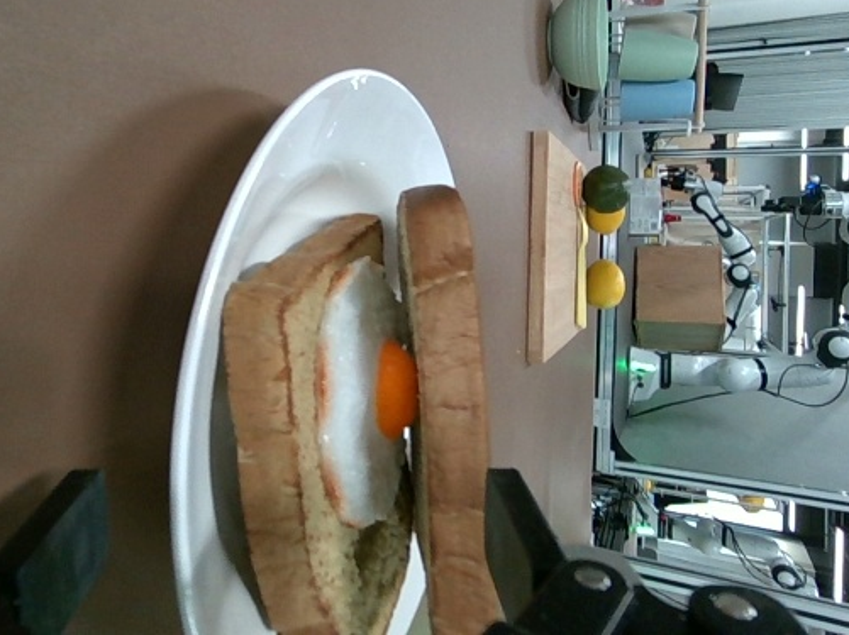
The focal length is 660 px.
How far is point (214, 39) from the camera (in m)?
0.203
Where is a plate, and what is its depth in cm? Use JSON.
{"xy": [299, 161], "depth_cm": 21.1}
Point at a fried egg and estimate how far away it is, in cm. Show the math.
Pixel: (395, 390)
Edge pixels: (366, 258), (366, 525)
Size in the image = 525 - 258 = 267 px
Real size: about 9.0 cm
Depth = focal length * real size / size in the image = 660 * 9.0 / 267 = 22.2 cm
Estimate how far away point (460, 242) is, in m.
0.200
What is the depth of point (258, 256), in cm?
21.5
